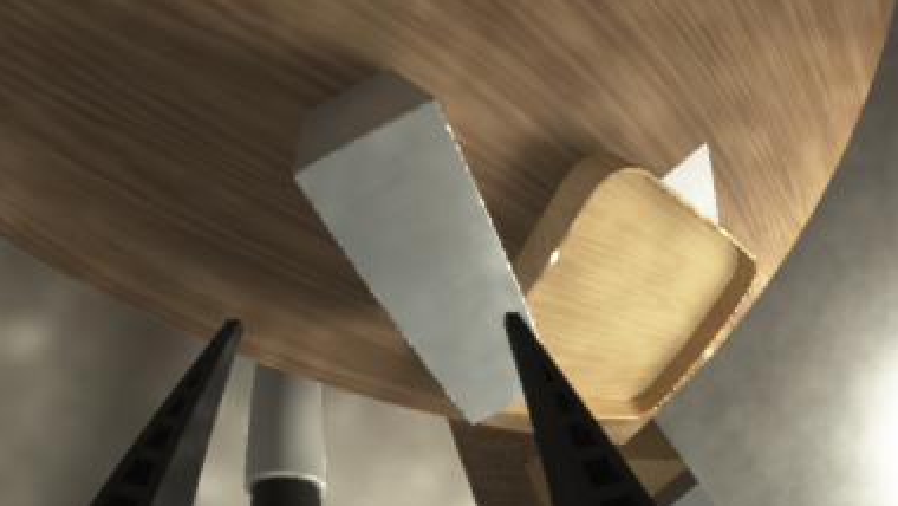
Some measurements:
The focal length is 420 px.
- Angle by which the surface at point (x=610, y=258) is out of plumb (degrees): 90
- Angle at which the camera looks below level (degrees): 55
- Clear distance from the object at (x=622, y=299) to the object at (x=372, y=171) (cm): 0.6
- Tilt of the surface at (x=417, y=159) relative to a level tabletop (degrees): 0
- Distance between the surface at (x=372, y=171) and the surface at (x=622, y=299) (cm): 30.4
